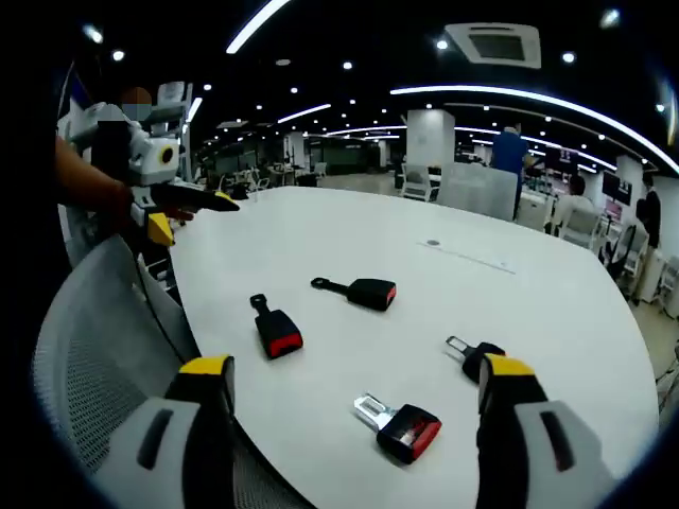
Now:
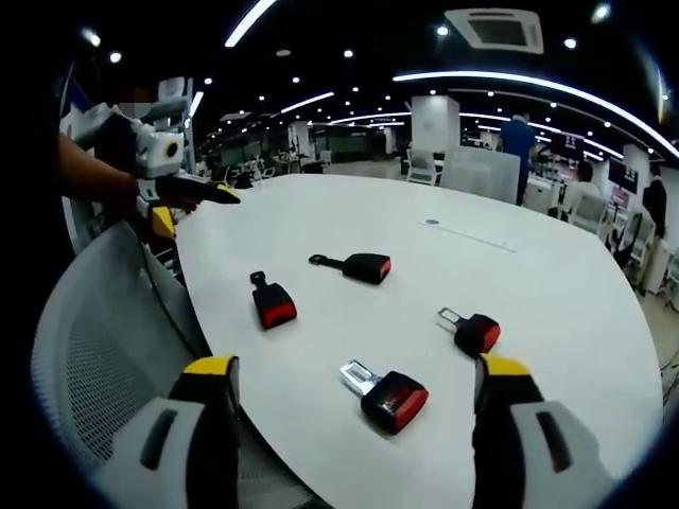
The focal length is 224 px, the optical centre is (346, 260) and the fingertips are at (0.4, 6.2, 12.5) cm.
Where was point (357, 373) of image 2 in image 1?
[370, 407]
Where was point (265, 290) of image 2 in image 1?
[268, 316]
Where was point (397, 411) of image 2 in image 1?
[414, 444]
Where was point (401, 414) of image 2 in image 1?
[418, 445]
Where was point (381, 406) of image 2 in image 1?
[399, 439]
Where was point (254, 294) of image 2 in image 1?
[256, 320]
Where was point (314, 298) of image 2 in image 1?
[319, 325]
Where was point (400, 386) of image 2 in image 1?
[415, 419]
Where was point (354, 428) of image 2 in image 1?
[370, 460]
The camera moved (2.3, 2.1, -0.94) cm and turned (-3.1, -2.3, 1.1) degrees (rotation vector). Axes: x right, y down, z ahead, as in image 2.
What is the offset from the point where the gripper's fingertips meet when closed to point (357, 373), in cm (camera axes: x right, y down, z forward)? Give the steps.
In image 1: (370, 407)
Lens distortion: too large to triangulate
Depth by eye: about 21.0 cm
Right of the camera: about 1.1 cm
Down from the camera: about 11.8 cm
Offset = (right, down, depth) - fingertips = (1.1, 11.8, 21.0) - (0.4, 6.2, 12.5) = (0.7, 5.6, 8.5) cm
Would closing now pinch that exact spot? no
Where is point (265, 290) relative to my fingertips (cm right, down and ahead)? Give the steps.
In image 1: (268, 316)
Lens distortion: small
Without the rotation = (268, 316) rotated by (3.1, 2.3, -1.1) degrees = (280, 304)
Shift in x = 280 - 265 = 15 px
Pixels from centre = 280 - 346 = -66 px
Depth = (focal length * move right - pixels from centre * move ahead) / shift = (224 * 2.3 - (-66) * (-0.94)) / 15 = (515.2 - 62.04) / 15 = 453.16 / 15 = 30.2 cm
Right of the camera: about -11.5 cm
Down from the camera: about 4.3 cm
Offset = (right, down, depth) - fingertips = (-11.5, 4.3, 30.2) - (0.4, 6.2, 12.5) = (-11.9, -1.9, 17.7) cm
Would closing now pinch that exact spot? no
